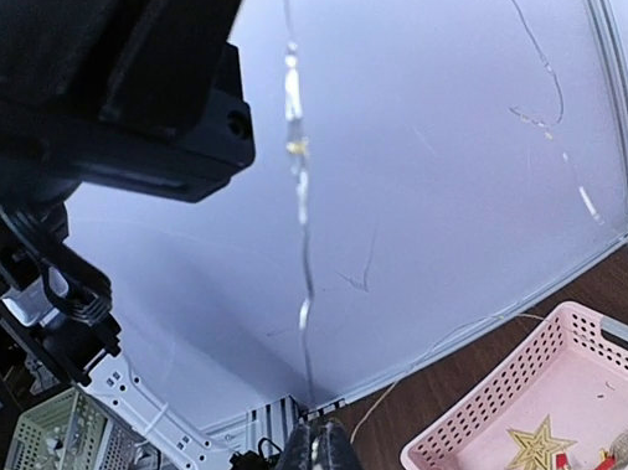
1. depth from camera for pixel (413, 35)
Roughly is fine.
Pixel (413, 35) appears at a camera distance of 0.48 m.
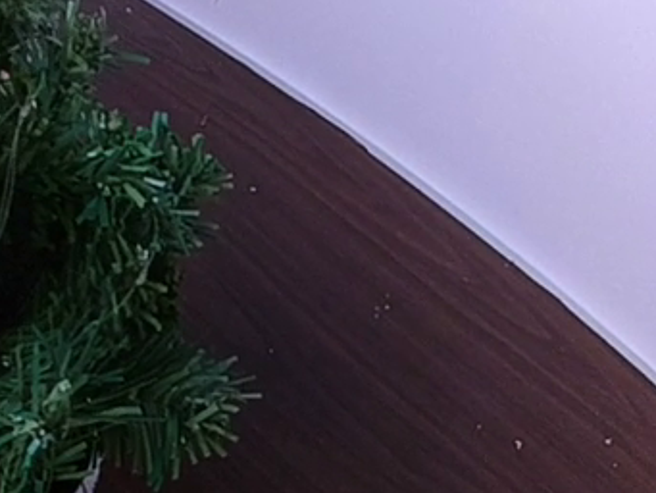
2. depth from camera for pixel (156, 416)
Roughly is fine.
Pixel (156, 416) appears at a camera distance of 0.16 m.
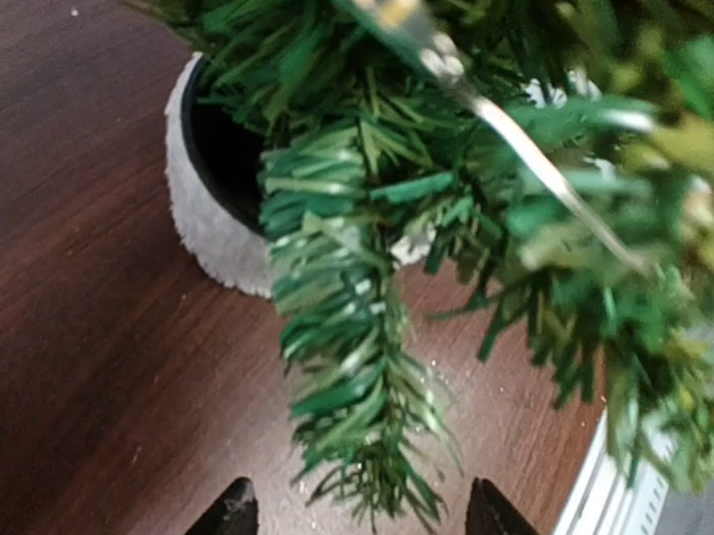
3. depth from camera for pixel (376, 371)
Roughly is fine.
Pixel (376, 371) appears at a camera distance of 0.09 m.
